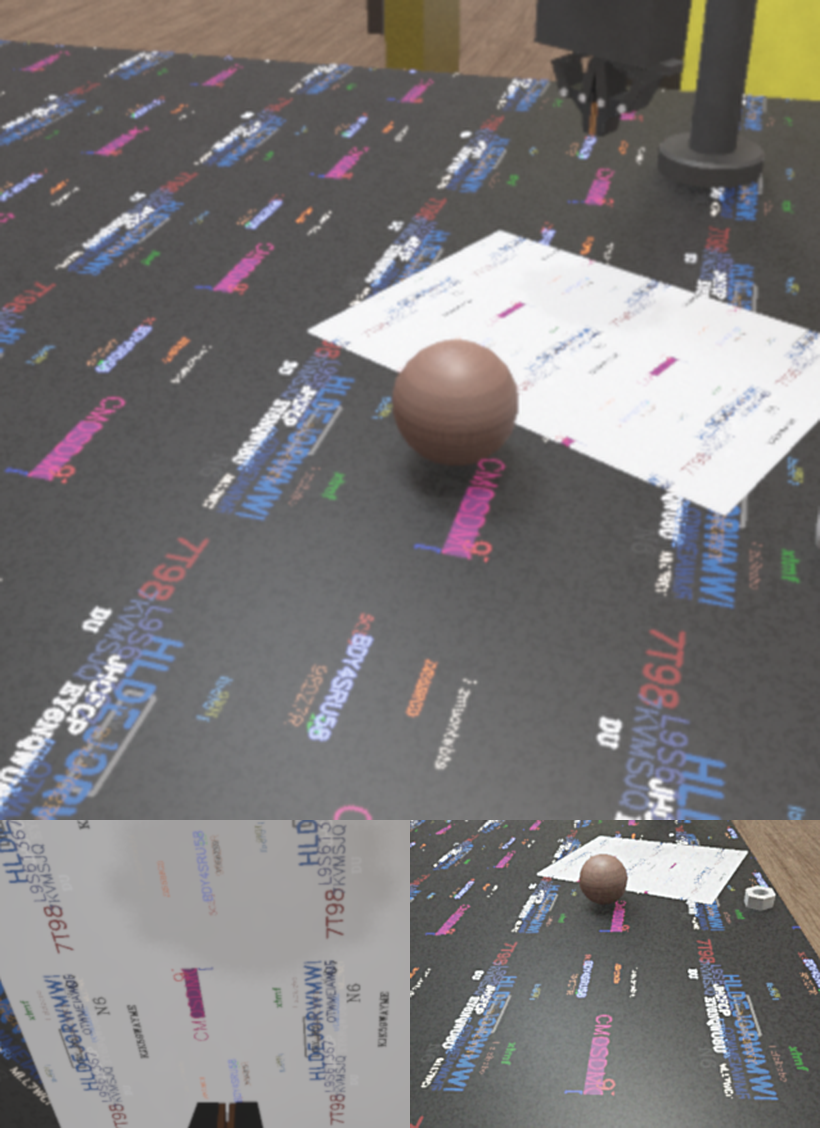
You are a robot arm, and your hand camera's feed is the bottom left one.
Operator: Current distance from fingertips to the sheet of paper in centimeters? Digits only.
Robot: 12.4
